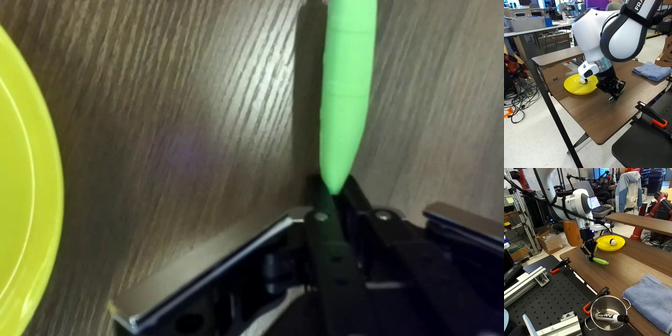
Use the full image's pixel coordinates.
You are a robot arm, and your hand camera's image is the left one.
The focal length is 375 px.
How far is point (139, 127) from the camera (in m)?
0.151
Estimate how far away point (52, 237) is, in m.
0.137
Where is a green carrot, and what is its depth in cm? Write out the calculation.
Pixel: (349, 71)
Edges: (322, 83), (370, 86)
Size in pixels = √((370 − 322)² + (86 − 83)²) = 48 px
Real size ≈ 1.9 cm
Distance from the camera = focal length × real size / size in pixels = 375 × 1.9 / 48 = 14.8 cm
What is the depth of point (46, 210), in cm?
13.7
